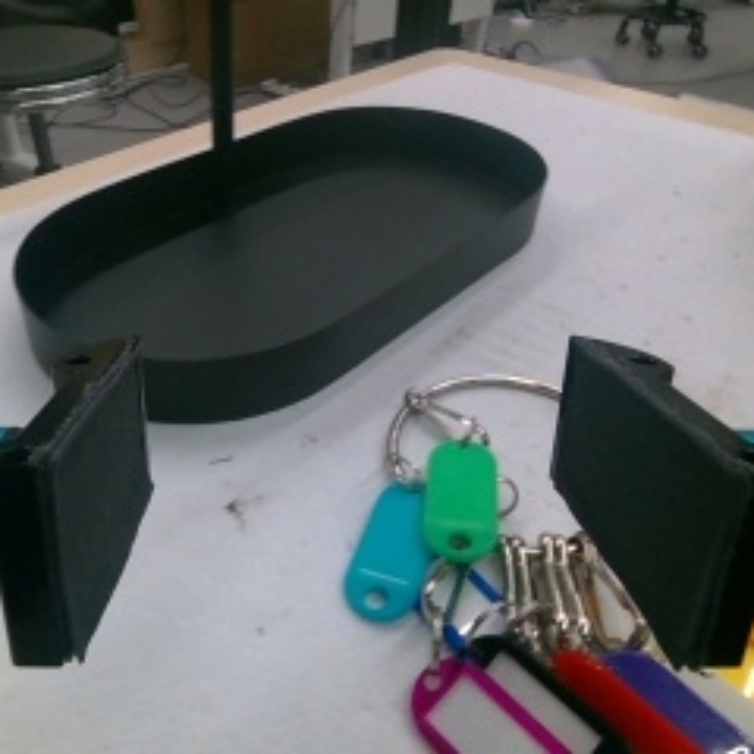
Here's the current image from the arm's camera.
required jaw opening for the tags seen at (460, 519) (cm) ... 2
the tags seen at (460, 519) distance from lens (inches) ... 8
